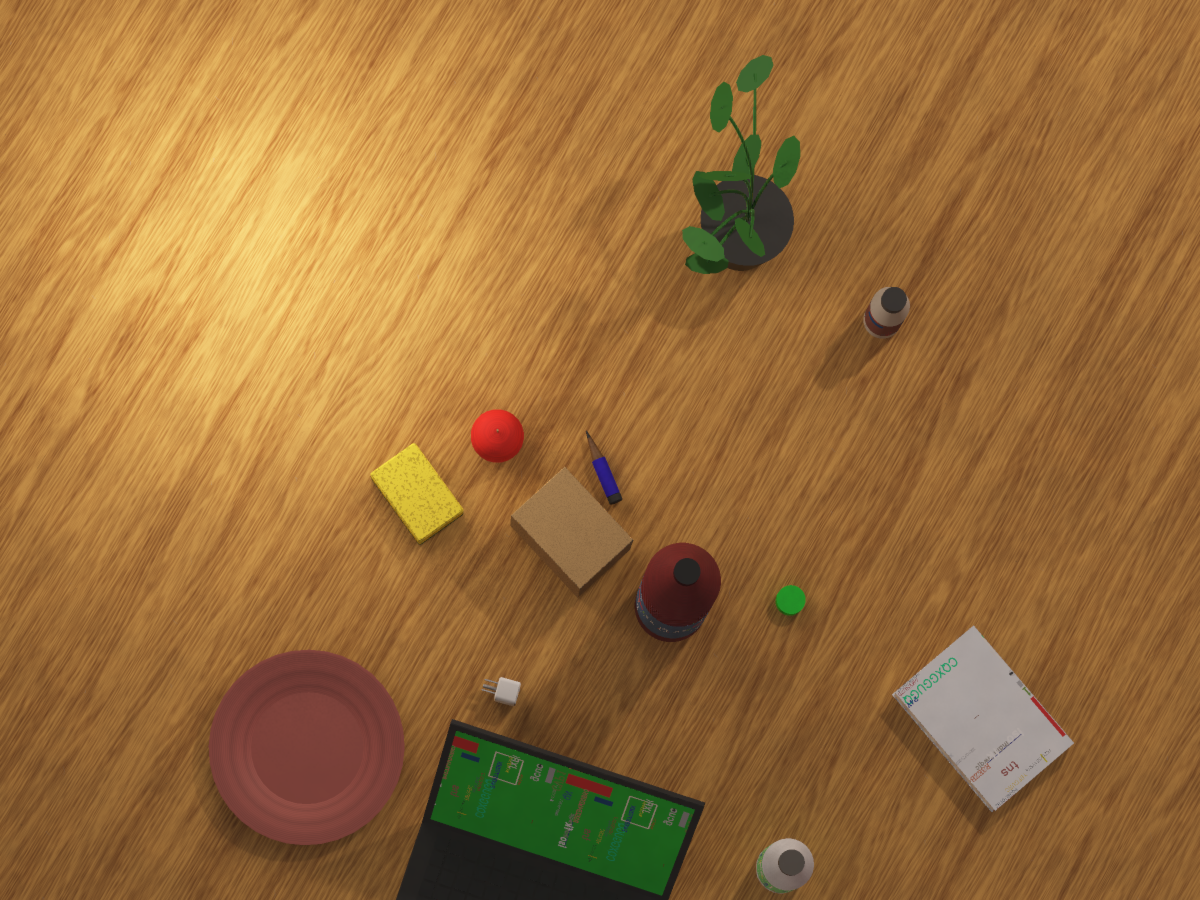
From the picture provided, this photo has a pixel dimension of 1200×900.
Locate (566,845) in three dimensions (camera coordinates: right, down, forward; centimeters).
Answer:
(-4.0, 46.9, 397.1)

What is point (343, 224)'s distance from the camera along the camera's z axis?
4.14m

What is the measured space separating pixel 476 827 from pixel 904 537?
632mm

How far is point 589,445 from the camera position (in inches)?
161.12

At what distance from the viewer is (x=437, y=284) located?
162.62 inches

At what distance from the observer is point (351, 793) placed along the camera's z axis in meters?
4.01

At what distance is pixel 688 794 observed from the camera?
4.04 metres

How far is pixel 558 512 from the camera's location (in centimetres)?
400.4

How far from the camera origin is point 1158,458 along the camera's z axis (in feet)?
13.54

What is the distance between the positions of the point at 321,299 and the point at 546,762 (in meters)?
0.66

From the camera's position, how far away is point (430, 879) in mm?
3992

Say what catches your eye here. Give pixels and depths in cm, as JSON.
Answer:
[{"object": "bottle", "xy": [784, 866], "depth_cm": 388.3}, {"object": "cap", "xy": [790, 600], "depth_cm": 406.3}]

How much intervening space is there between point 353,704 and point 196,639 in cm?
20.6

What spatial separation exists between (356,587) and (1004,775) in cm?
81.3

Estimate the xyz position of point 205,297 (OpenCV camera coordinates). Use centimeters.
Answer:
(-48.4, -18.7, 411.6)
